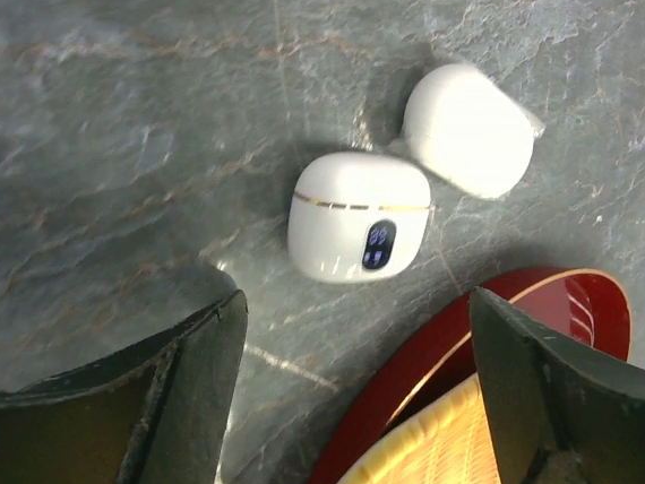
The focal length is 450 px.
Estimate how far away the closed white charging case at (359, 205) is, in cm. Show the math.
Actual span ≈ 4.3 cm
Edge pixels: (352, 281), (364, 153)
Apparent span = √((364 - 352)² + (281 - 153)²) = 129 px
Depth = focal length × actual span / apparent span = 450 × 4.3 / 129 = 15.0 cm
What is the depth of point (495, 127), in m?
0.163
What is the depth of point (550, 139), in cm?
23.0
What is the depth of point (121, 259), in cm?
12.7
